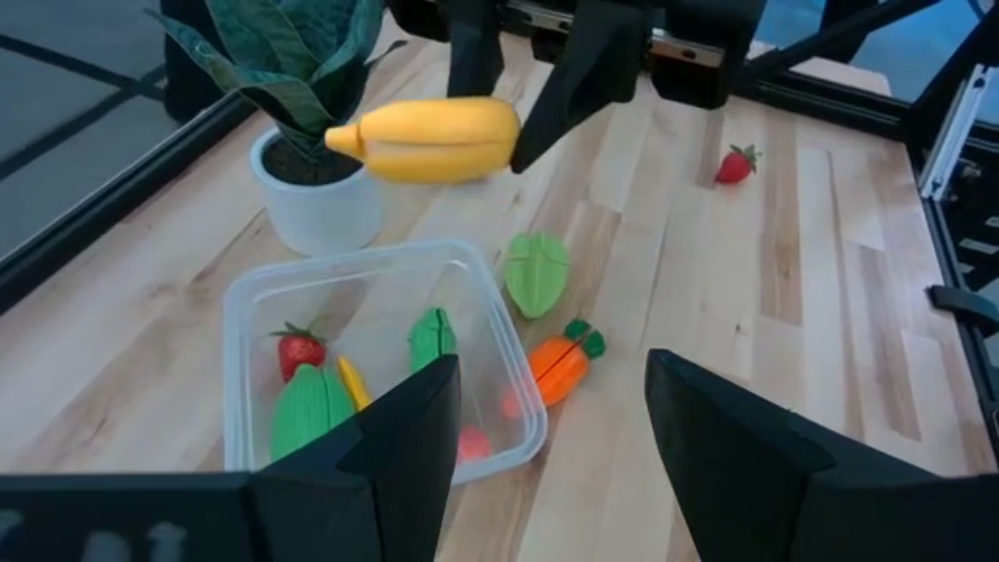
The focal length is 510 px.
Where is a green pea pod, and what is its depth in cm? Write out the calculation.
Pixel: (431, 334)
Edge pixels: (411, 346), (450, 326)
Apparent size = sqrt((450 - 411)**2 + (346 - 326)**2) = 44 px
Physical size ~ 3.1 cm
Distance from the camera = focal length * physical size / apparent size = 510 * 3.1 / 44 = 35.9 cm
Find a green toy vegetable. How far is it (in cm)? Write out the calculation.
Pixel: (536, 273)
Edge pixels: (504, 275), (567, 275)
Apparent size = 567 - 504 = 63 px
Physical size ~ 4.9 cm
Distance from the camera = focal length * physical size / apparent size = 510 * 4.9 / 63 = 39.7 cm
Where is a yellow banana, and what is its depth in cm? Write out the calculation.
Pixel: (425, 141)
Edge pixels: (328, 147), (515, 137)
Apparent size = sqrt((515 - 328)**2 + (147 - 137)**2) = 187 px
Physical size ~ 7.3 cm
Distance from the camera = focal length * physical size / apparent size = 510 * 7.3 / 187 = 19.9 cm
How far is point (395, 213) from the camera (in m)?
0.470
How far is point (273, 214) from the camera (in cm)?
40.7
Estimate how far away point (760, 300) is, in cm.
45.2
